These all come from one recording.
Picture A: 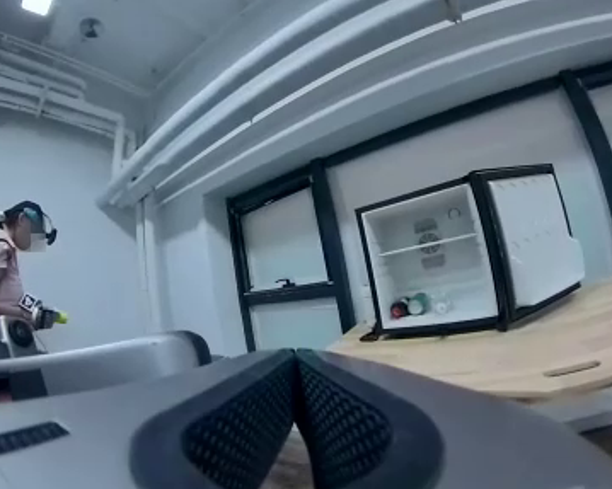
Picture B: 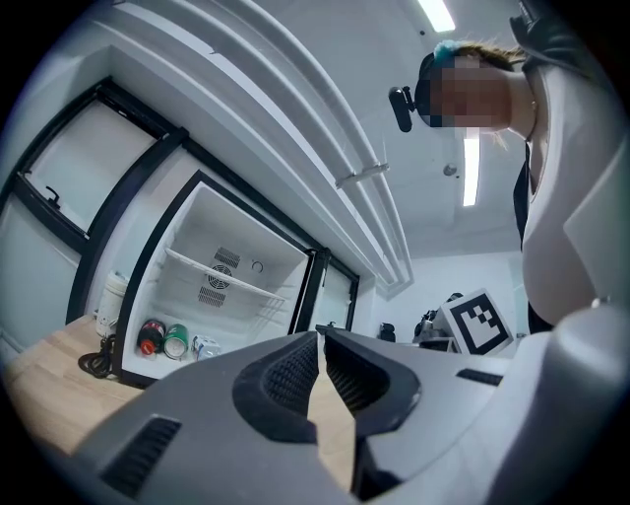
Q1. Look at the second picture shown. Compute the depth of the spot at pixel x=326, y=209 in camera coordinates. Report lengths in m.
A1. I'd say 1.33 m.

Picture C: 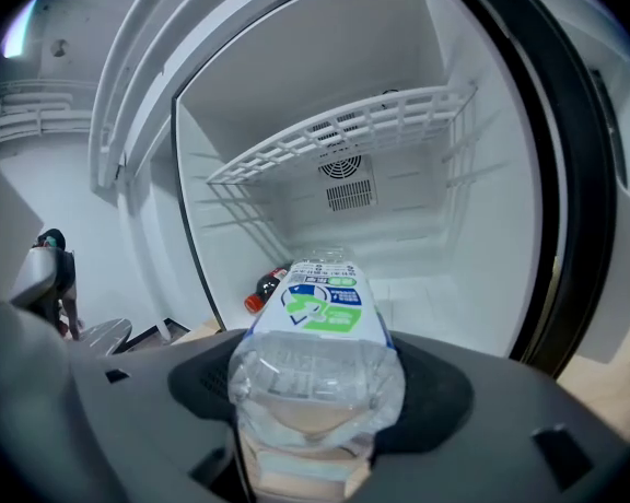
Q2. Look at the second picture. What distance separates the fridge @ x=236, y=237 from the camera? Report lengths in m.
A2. 0.45 m or so.

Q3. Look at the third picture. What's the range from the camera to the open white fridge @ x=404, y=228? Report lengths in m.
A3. The depth is 0.28 m.

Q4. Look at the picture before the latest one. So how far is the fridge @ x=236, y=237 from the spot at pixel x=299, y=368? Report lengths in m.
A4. I'd say 0.46 m.

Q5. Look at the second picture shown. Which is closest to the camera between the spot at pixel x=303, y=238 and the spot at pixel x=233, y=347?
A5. The spot at pixel x=233, y=347.

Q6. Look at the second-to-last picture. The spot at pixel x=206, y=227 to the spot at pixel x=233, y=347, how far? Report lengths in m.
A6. Approximately 0.43 m.

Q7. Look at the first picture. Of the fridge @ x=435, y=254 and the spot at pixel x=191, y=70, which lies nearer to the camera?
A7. The fridge @ x=435, y=254 is nearer.

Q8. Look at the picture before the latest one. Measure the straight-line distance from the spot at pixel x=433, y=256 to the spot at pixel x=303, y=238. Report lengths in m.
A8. My estimate is 2.67 m.

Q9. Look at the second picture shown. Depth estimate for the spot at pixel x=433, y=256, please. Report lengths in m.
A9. Somewhere near 2.51 m.

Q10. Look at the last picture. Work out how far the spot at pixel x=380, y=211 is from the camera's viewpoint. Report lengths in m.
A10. 0.29 m.

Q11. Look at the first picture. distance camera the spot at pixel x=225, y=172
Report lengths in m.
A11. That's 1.85 m.

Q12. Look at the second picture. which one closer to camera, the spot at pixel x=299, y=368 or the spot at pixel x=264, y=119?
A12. The spot at pixel x=299, y=368 is closest.

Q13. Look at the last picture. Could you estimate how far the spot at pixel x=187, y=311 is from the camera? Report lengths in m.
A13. Roughly 1.23 m from the viewpoint.

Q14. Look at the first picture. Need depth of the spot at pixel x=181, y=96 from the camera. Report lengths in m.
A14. Approximately 2.00 m.

